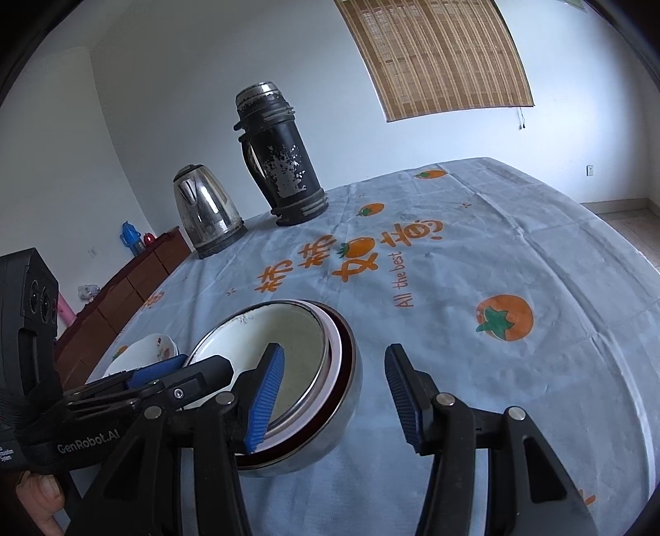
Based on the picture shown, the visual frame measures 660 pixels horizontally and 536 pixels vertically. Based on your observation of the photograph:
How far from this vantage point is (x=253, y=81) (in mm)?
1320

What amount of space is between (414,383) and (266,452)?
7.2cm

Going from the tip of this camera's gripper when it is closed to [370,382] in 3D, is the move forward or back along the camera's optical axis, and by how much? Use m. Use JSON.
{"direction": "forward", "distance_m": 0.048}

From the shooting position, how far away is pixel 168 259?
2044mm

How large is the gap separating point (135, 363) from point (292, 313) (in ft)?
0.907

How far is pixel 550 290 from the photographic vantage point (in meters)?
0.171

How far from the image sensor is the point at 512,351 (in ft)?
0.482

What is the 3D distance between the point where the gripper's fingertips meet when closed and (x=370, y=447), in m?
0.071

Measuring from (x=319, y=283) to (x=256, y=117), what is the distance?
0.373m

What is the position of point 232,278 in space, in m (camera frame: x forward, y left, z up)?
(0.428, 0.177, 0.009)

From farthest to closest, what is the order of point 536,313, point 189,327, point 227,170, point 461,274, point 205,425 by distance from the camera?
1. point 227,170
2. point 189,327
3. point 461,274
4. point 536,313
5. point 205,425

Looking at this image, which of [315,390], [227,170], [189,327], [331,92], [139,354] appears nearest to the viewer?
[315,390]

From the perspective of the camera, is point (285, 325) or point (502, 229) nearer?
point (285, 325)

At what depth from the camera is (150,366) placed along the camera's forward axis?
150mm

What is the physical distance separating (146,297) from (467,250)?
231.3 cm

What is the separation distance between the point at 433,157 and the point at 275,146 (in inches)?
57.44

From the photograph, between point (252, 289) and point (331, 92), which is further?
point (331, 92)

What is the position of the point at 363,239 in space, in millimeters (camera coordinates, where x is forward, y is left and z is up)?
(367, -45, 66)

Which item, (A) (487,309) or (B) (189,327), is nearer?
(A) (487,309)

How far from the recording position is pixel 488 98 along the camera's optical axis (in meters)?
1.137

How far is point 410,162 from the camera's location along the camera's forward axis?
5.128ft

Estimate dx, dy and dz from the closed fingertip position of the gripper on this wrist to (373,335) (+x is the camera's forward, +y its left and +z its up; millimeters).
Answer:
(86, -34, -8)

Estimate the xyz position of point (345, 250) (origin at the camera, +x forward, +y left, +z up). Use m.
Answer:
(0.357, -0.018, 0.047)

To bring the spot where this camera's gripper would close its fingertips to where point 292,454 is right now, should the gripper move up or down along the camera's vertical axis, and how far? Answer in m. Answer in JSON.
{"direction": "down", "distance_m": 0.038}

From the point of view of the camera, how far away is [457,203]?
1.212 feet

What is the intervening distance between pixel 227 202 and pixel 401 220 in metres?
0.466

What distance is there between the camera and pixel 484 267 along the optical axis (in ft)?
0.752
